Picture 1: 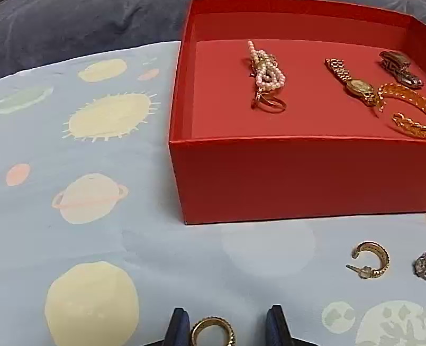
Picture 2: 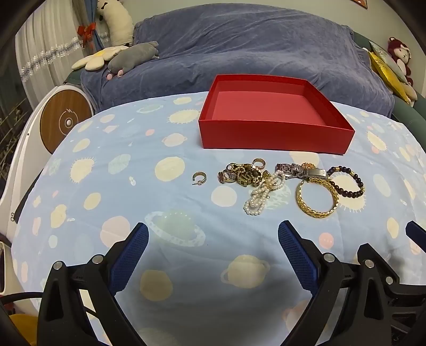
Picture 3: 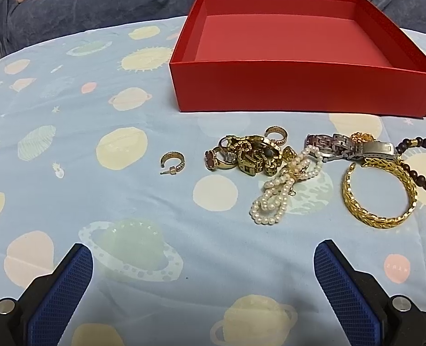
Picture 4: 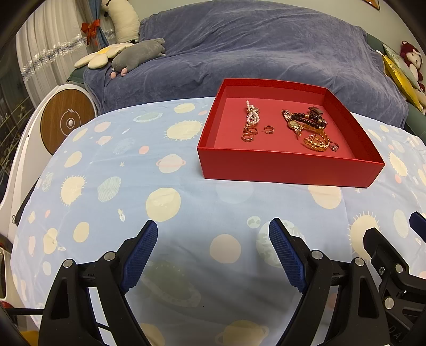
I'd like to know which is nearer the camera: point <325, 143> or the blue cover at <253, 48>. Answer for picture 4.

point <325, 143>

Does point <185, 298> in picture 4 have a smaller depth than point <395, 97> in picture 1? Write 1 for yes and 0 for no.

1

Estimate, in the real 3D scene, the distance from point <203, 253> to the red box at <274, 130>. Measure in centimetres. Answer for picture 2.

17 cm

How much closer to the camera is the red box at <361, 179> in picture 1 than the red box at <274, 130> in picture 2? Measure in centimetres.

7 cm

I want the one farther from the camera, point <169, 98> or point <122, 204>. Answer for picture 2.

point <169, 98>

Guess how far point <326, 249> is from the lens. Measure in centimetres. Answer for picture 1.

14 cm

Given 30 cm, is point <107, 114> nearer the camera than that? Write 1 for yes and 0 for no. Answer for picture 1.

1

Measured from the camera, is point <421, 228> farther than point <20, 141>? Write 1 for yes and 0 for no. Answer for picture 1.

0

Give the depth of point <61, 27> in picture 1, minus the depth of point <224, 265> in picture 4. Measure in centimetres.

57 cm

